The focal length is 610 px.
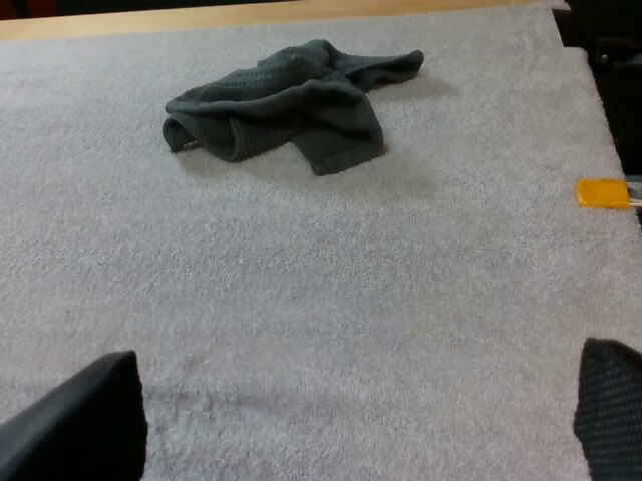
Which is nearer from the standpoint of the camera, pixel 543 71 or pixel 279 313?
pixel 279 313

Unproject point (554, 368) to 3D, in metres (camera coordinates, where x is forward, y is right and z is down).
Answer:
(0.372, 0.137, 0.072)

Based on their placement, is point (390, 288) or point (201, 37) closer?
point (390, 288)

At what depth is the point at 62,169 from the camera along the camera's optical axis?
55.4 cm

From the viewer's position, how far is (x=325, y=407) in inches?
14.61

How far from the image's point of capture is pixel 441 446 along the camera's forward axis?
347mm

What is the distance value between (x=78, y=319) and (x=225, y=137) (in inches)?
7.63

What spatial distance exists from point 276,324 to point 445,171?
0.631 feet

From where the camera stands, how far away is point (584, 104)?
21.02 inches

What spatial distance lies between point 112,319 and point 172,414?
0.095 metres

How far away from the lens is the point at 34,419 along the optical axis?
0.254 ft

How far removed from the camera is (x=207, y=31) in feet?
2.261

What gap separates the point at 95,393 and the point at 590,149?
488 mm

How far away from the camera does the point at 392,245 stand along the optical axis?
45.2 cm

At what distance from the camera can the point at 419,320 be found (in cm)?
40.5

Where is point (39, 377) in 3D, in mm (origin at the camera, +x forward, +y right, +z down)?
(408, -191, 85)

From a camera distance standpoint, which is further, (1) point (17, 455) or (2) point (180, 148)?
(2) point (180, 148)

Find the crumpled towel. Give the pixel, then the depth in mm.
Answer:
(286, 100), 507 mm
